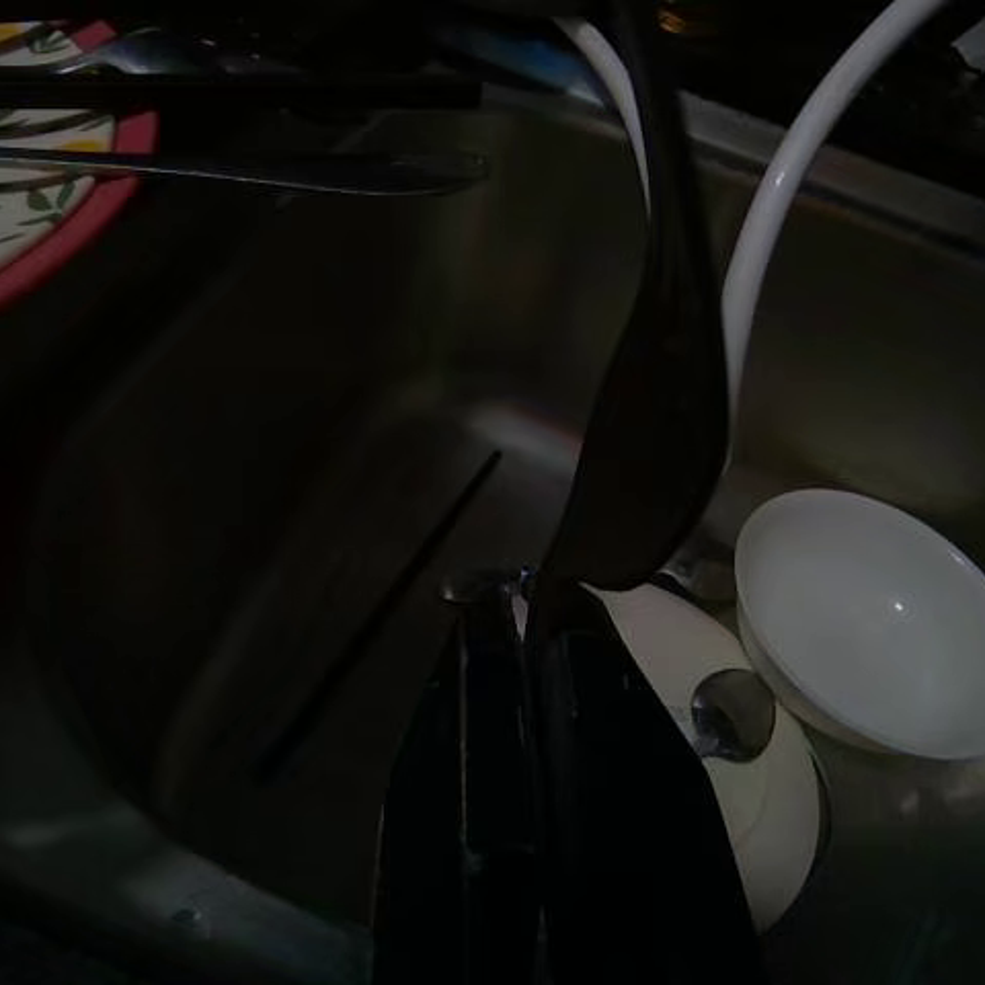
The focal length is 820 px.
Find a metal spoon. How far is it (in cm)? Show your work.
Position in the image: (731, 702)
Edge pixels: (733, 670), (733, 762)
Apparent span = 762 - 670 = 92 px
Actual span ≈ 4.0 cm
Distance from the camera = focal length · actual span / apparent span = 820 · 4.0 / 92 = 35.7 cm
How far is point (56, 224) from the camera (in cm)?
17.1
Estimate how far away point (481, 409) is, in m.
0.436
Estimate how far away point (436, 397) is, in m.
0.433
